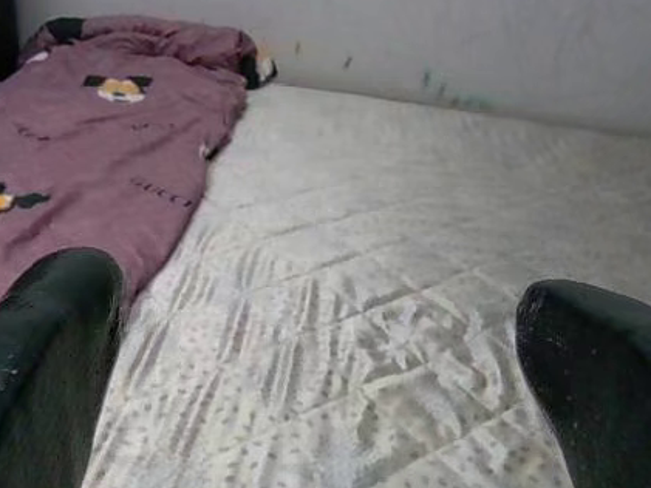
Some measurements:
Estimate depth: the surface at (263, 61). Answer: 141.1 centimeters.
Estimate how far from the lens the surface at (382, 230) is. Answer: 90.9 centimeters.
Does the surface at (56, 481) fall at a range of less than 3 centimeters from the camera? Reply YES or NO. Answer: NO.
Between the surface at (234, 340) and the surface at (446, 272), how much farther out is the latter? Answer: 17.8 centimeters.
